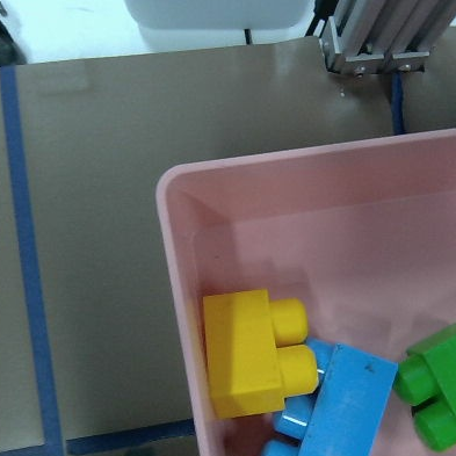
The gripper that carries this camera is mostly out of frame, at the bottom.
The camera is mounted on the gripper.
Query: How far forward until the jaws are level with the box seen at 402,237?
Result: 20.2 cm
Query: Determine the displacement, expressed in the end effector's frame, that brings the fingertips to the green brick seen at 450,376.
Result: Right: 8.4 cm, then down: 2.6 cm, then forward: 15.1 cm
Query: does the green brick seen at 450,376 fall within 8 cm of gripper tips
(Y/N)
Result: N
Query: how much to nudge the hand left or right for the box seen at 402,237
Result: Right: 6.5 cm
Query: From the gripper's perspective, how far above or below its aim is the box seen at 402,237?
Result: Up: 5.2 cm
